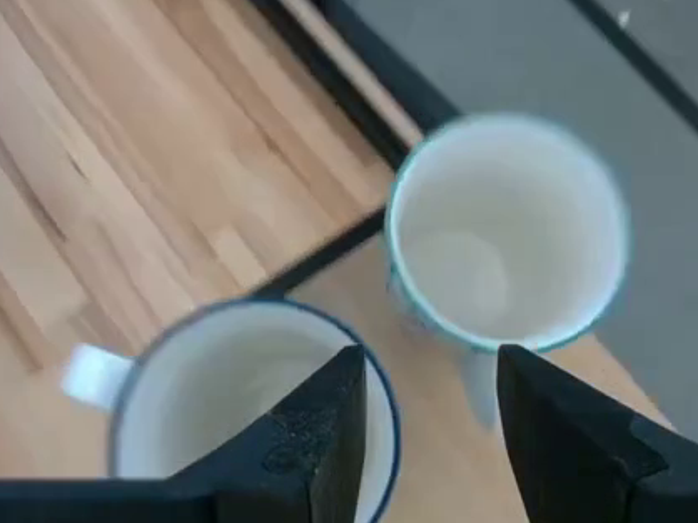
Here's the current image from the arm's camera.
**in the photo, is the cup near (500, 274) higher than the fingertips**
yes

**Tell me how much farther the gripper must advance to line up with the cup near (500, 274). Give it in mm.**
162 millimeters

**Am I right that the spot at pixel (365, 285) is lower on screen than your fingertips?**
no

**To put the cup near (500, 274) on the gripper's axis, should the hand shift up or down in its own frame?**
down

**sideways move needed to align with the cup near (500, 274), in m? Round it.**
0.05 meters right

